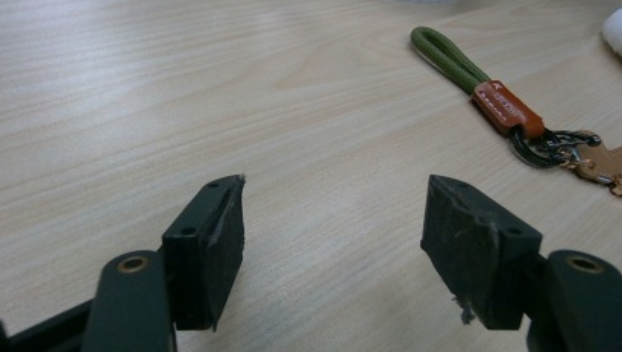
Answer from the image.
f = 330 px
What depth does the camera see the spot at (x=572, y=220) at in centimetres? Digits only.
14.8
Order the spot at (x=117, y=216) and the spot at (x=111, y=22) by distance to the camera: which is closest?
spot at (x=117, y=216)
Verify: the spot at (x=264, y=96) has smaller depth from the camera than the spot at (x=129, y=199). Return a boolean.
False
What's the 3D distance the spot at (x=117, y=216) to the spot at (x=337, y=88) in centimetres? Digits only.
12.2
If you stretched a string from the spot at (x=264, y=96) straight to the spot at (x=572, y=220), how long would it be in centimetres? Digits only.
15.5
Estimate how far from the lens the spot at (x=337, y=88) is. Measure in centimetres. Digits only.
18.0
From where this photo was taken, how far away is the spot at (x=496, y=84) in centimetres? Digits only.
18.6
